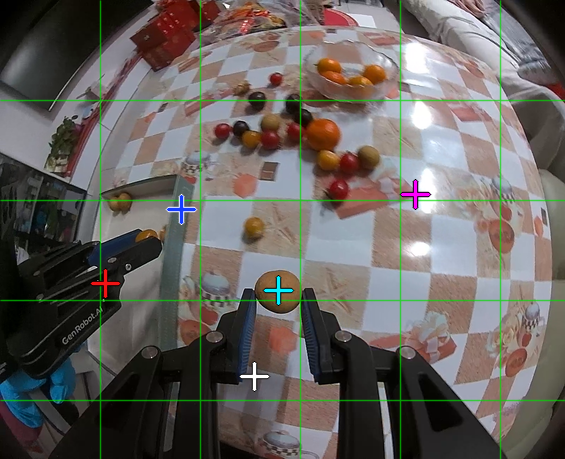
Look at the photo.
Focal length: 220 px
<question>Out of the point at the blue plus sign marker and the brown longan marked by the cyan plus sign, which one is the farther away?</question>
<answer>The point at the blue plus sign marker</answer>
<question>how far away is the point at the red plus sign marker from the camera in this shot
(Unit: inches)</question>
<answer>3.7 inches</answer>
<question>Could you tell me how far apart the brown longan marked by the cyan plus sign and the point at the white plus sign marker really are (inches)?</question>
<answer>6.2 inches</answer>
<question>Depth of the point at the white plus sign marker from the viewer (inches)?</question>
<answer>8.1 inches</answer>
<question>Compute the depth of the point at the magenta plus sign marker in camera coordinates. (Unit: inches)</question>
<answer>7.8 inches</answer>
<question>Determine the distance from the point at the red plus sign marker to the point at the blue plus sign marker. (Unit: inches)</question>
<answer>6.5 inches</answer>
